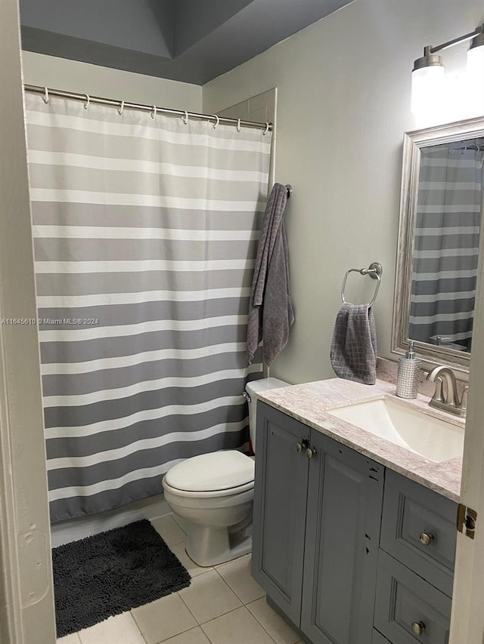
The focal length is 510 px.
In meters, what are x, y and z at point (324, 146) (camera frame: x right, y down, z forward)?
(0.36, -0.76, 2.21)

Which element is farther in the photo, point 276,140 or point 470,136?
point 276,140

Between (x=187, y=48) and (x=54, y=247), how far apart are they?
1.18 meters

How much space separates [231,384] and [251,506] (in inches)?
25.8

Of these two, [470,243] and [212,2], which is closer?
[470,243]

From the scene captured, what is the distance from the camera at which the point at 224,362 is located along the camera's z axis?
8.57 ft

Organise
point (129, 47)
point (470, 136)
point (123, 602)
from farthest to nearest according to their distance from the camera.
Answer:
point (129, 47)
point (123, 602)
point (470, 136)

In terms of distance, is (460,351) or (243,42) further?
(243,42)

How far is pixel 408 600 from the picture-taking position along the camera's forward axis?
133 cm

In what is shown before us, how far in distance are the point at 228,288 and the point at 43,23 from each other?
1432mm

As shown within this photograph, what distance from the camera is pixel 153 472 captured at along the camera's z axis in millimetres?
2512

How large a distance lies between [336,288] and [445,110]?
2.65ft

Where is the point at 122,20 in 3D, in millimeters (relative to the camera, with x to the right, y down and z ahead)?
(-572, -1440, 2424)

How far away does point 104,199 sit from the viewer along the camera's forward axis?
7.14 feet

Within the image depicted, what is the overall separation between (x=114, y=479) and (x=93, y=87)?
1995 millimetres

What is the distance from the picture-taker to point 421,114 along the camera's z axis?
5.75 feet

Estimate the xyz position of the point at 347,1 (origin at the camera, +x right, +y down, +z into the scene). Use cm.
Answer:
(41, -126, 200)

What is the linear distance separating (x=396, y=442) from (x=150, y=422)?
1207 millimetres

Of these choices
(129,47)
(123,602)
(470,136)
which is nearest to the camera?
(470,136)

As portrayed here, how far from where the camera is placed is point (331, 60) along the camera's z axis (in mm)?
2123

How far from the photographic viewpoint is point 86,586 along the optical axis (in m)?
2.09

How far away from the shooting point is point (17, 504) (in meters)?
0.54

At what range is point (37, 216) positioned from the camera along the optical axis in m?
2.06
